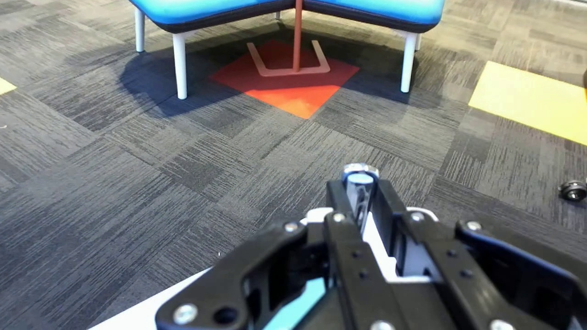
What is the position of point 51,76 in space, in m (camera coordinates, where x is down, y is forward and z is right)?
(-0.459, 1.725, -1.251)

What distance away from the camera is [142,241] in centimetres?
108.0

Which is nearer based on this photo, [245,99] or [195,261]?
[195,261]

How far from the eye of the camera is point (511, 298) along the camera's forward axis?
108mm

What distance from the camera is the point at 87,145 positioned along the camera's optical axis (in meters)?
1.382

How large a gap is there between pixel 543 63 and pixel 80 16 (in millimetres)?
3132

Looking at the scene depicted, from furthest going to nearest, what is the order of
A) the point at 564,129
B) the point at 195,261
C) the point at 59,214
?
the point at 564,129 > the point at 59,214 > the point at 195,261

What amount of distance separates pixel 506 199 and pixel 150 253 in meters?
1.339

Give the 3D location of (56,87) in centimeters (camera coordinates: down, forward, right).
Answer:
(-38.4, 165.7, -117.6)

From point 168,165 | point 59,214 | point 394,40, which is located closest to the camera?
point 59,214

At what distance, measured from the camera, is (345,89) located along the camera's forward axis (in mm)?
1860

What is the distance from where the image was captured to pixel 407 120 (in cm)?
169.0

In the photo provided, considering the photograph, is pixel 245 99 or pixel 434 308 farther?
pixel 245 99

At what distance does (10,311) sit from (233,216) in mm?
646

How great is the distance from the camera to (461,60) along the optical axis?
2218 millimetres

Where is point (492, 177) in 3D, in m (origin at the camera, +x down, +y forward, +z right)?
(0.050, 1.435, 0.836)

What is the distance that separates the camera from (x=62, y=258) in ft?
3.347

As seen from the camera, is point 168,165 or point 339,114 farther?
point 339,114

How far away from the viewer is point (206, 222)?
1.156 m

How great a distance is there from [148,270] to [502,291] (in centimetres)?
107.6

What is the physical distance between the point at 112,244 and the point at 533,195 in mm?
1583

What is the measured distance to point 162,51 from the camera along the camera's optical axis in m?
2.007

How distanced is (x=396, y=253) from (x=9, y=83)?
7.019 feet
